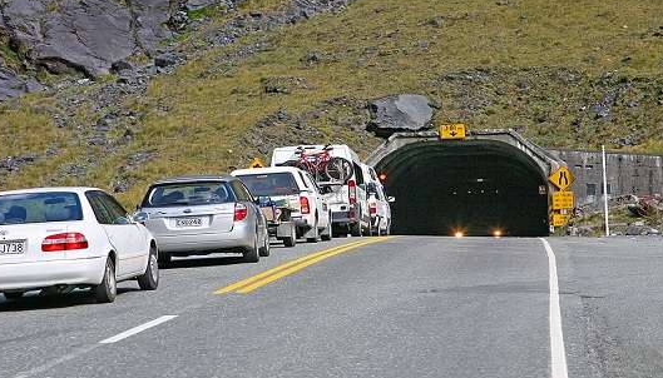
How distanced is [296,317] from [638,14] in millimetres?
68500

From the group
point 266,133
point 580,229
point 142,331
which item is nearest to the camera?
point 142,331

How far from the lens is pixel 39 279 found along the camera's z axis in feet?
42.6

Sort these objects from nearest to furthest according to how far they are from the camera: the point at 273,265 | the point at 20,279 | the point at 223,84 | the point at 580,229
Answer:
the point at 20,279
the point at 273,265
the point at 580,229
the point at 223,84

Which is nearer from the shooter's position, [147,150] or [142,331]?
[142,331]

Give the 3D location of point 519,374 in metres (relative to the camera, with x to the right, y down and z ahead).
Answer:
(1.33, 1.32, 8.11)

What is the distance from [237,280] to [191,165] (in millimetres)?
37259

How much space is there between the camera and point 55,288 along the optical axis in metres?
13.7

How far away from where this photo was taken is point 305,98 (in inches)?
2477

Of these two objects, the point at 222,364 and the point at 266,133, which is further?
the point at 266,133

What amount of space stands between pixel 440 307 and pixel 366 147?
43710 millimetres

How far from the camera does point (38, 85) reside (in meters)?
76.6

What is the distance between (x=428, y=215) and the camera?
70.7 metres

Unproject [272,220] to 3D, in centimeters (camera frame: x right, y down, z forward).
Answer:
(-130, 71, 2548)

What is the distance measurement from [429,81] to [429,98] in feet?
9.74

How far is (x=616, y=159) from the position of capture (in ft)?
139

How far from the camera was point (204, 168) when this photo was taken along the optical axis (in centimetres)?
5246

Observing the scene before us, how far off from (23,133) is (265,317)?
184 feet

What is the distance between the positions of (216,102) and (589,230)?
106 ft

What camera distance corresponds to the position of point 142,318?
11889 mm

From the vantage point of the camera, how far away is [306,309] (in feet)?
40.7

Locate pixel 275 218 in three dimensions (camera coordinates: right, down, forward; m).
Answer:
(-1.25, 0.65, 25.49)

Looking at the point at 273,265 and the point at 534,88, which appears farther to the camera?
the point at 534,88
